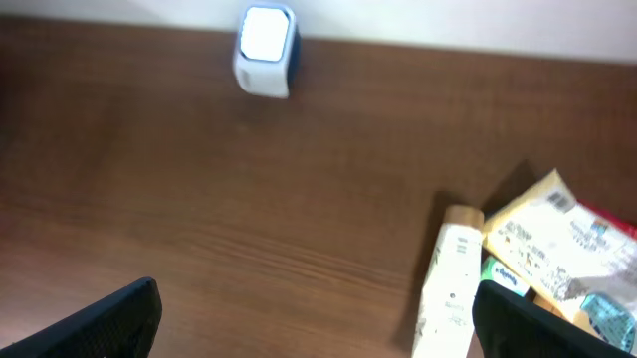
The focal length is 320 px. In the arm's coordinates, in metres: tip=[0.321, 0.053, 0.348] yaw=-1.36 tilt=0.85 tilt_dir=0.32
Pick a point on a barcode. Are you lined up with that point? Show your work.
Barcode: pixel (558, 199)
Going straight down, the gripper lands at: (348, 314)
Error right in the picture ≈ 0.259 m
Error up in the picture ≈ 0.129 m
Picture right, in the arm's axes = (cos(yaw), sin(yaw)) = (cos(-1.36), sin(-1.36)) = (0.209, -0.978)
Picture up, in the arm's axes = (-sin(yaw), cos(yaw)) = (0.978, 0.209)
Move = error right * picture right + error up * picture up = 0.259 * (0.209, -0.978) + 0.129 * (0.978, 0.209) = (0.180, -0.226) m
Goal = tip + move = (0.321, 0.053) + (0.180, -0.226) = (0.501, -0.173) m
Distance to move = sqrt(0.180^2 + (-0.226)^2) = 0.289 m
Lined up (within 0.02 m)? 0.289 >= 0.02, so no
